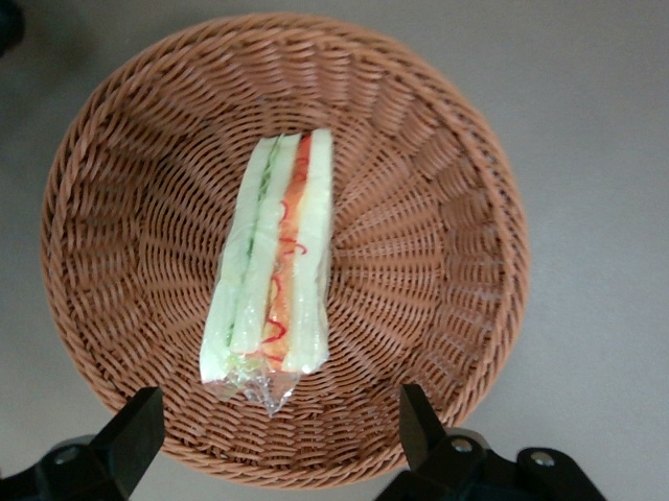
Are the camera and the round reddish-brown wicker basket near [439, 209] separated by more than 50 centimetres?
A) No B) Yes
A) No

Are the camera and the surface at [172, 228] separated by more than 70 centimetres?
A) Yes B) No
B) No

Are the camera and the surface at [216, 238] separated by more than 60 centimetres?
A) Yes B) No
B) No

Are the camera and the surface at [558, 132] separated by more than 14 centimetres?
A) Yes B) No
A) Yes

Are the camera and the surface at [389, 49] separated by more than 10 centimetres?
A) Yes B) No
A) Yes

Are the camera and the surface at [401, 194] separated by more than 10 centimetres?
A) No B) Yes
B) Yes

